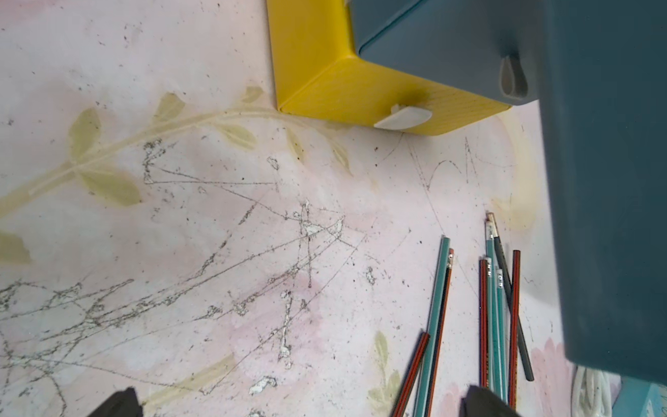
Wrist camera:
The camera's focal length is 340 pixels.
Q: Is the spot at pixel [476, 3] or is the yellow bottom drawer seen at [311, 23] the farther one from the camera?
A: Looking at the spot at pixel [476, 3] and the yellow bottom drawer seen at [311, 23], the one further back is the yellow bottom drawer seen at [311, 23].
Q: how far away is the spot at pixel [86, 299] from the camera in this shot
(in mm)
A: The spot at pixel [86, 299] lies at roughly 149 mm from the camera.
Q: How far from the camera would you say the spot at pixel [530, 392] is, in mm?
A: Looking through the camera, the spot at pixel [530, 392] is about 399 mm away.
